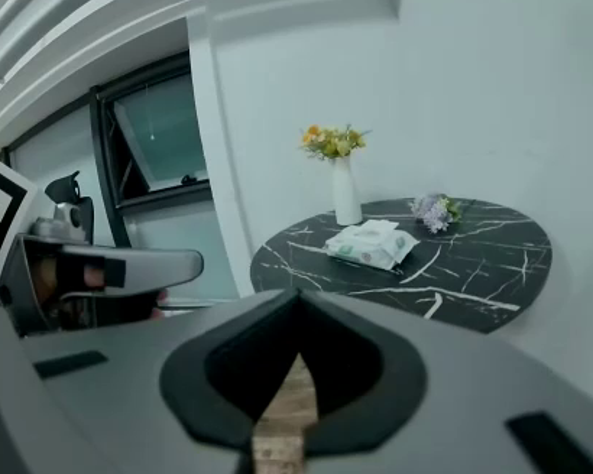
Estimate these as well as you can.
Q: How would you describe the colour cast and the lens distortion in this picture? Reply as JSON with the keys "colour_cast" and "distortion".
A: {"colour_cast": "cool, slightly bluish-green", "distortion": "strong wide-angle curving"}
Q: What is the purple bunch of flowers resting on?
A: It is lying on the dark, marble-patterned tabletop.
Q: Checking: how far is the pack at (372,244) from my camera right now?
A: About 45.7 cm
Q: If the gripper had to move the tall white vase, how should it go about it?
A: Grip it gently around its body and keep it upright so it doesn't tip over or spill its flowers.
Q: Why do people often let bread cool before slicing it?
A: Cooling lets the crumb set, so the loaf slices cleanly instead of turning gummy or tearing.
